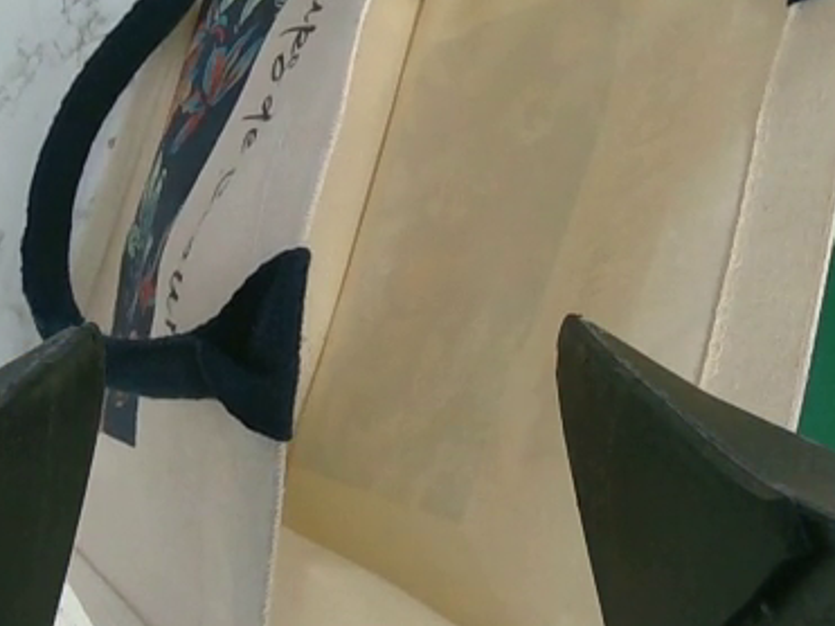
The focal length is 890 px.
Q: If the image were rotated by two quarter turns, would the beige canvas bag at x=545, y=91 sit on the right or left?
1. left 2. right
A: 1. left
Q: Facing the same way as the lens, would the beige canvas bag at x=545, y=91 be off to your right or left?
1. right 2. left
A: 1. right
